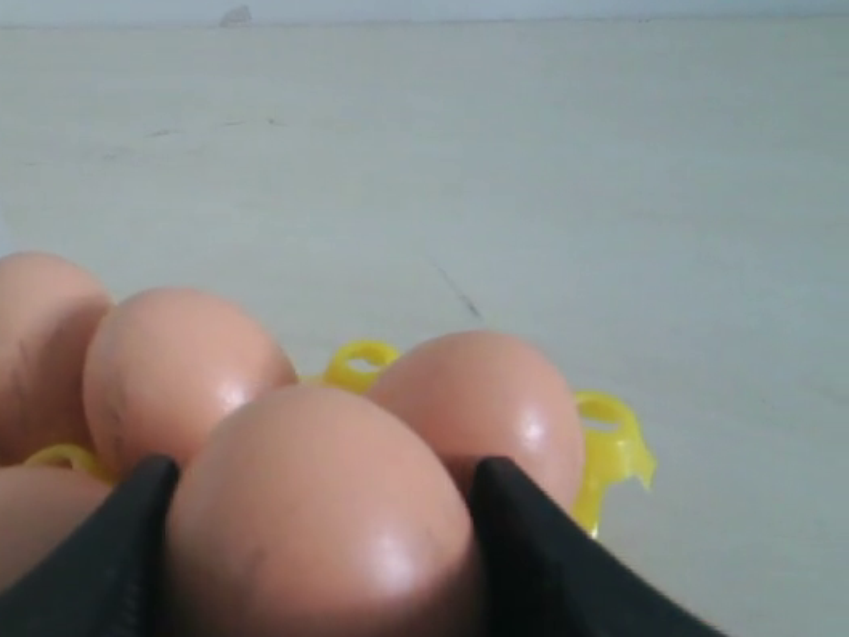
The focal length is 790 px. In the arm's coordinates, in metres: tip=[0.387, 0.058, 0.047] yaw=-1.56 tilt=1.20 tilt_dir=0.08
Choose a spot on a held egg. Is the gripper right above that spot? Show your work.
Held egg: at (320, 596)
Where the gripper would land: (329, 511)
Error right in the picture ≈ 0.004 m
Error up in the picture ≈ -0.027 m
Picture right, in the arm's axes = (cos(yaw), sin(yaw)) = (cos(-1.56), sin(-1.56)) = (0.011, -1.000)
Picture up, in the arm's axes = (-sin(yaw), cos(yaw)) = (1.000, 0.011)
Move = error right · picture right + error up · picture up = 0.004 · (0.011, -1.000) + (-0.027) · (1.000, 0.011) = (-0.027, -0.004) m
New position = tip + move = (0.387, 0.058) + (-0.027, -0.004) = (0.360, 0.054) m
Distance to move = √((-0.027)² + (-0.004)²) = 0.027 m
Lined up (within 0.02 m)? 0.027 ≥ 0.02, so no
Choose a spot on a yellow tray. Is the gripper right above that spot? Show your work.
Yellow tray: at (610, 440)
Where the gripper would land: (329, 511)
Error right in the picture ≈ 0.050 m
Error up in the picture ≈ 0.025 m
Picture right, in the arm's axes = (cos(yaw), sin(yaw)) = (cos(-1.56), sin(-1.56)) = (0.011, -1.000)
Picture up, in the arm's axes = (-sin(yaw), cos(yaw)) = (1.000, 0.011)
Move = error right · picture right + error up · picture up = 0.050 · (0.011, -1.000) + 0.025 · (1.000, 0.011) = (0.026, -0.050) m
New position = tip + move = (0.387, 0.058) + (0.026, -0.050) = (0.413, 0.008) m
Distance to move = √(0.026² + (-0.050)²) = 0.056 m
Lined up (within 0.02 m)? 0.056 ≥ 0.02, so no
